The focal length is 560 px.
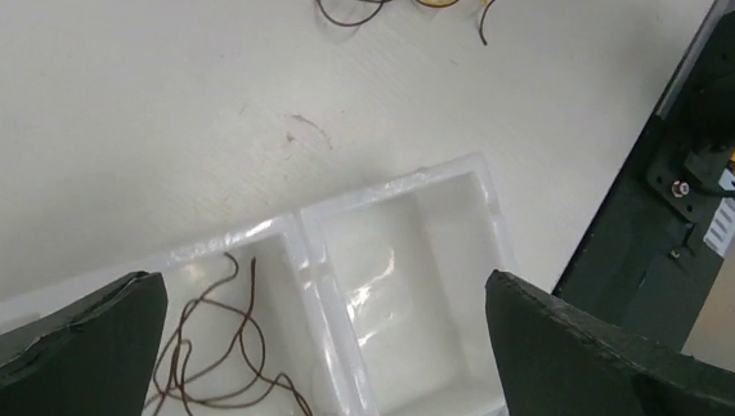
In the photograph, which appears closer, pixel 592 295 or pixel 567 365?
pixel 567 365

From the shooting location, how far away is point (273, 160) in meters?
0.379

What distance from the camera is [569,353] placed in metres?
0.098

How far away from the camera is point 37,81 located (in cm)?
32.8

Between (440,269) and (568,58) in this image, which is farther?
(568,58)

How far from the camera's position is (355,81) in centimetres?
40.3

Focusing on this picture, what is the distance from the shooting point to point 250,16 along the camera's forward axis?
379 millimetres

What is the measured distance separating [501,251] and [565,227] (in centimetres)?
14.1

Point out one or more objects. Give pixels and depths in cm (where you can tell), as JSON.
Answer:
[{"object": "base bar", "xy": [677, 198], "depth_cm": 49.2}, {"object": "dark cable", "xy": [220, 366]}]

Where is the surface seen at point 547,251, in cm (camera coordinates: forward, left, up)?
(45.0, -14.2, -3.5)

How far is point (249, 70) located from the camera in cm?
37.6

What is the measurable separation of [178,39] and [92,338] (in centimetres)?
30.3

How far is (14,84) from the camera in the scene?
32.4 cm

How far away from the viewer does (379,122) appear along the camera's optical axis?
1.335 feet

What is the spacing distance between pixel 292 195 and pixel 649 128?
32.4cm

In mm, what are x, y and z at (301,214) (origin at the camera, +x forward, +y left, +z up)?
(296, 36, -4)

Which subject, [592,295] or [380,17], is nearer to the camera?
[380,17]

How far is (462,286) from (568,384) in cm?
29.1
